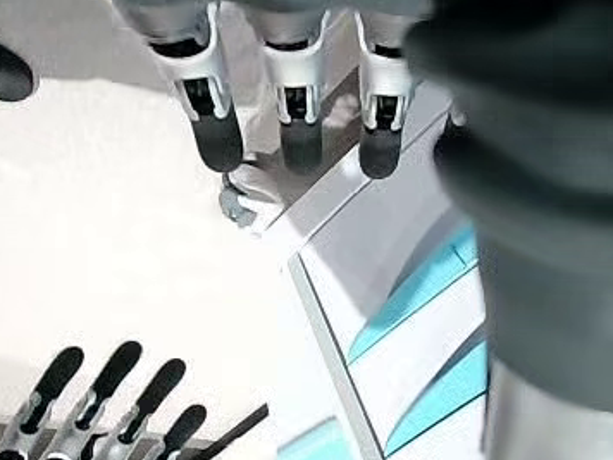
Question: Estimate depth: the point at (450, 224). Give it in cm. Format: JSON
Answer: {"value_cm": 54.4}

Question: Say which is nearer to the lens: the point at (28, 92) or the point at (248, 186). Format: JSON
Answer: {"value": "point at (28, 92)"}

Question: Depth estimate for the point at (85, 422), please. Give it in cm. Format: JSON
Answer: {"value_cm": 22.5}

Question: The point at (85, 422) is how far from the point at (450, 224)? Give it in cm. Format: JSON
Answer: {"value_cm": 41.1}

